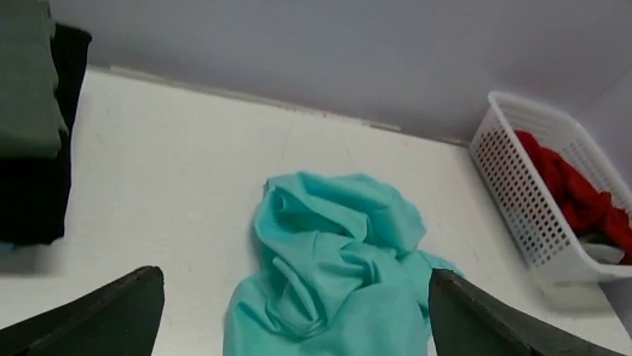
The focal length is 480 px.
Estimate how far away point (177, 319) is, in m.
0.433
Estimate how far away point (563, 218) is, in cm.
64.5
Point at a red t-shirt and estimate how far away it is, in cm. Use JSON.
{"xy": [580, 196], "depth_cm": 68.0}
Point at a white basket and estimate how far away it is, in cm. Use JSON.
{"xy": [538, 227], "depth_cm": 69.4}
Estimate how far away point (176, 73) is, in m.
0.632
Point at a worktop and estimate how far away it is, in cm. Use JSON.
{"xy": [162, 184], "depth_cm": 50.9}
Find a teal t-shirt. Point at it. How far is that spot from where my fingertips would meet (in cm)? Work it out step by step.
Where the fingertips would meet: pixel (293, 278), depth: about 14.9 cm
Teal t-shirt: pixel (332, 329), depth: about 44.6 cm
Forward = object depth - fingertip depth = 44.6 - 14.9 = 29.7 cm
Right of the fingertips: about 2.6 cm
Down from the fingertips: about 8.2 cm
Distance = sqrt(forward^2 + right^2 + down^2) = sqrt(29.7^2 + 2.6^2 + 8.2^2) = 30.9 cm
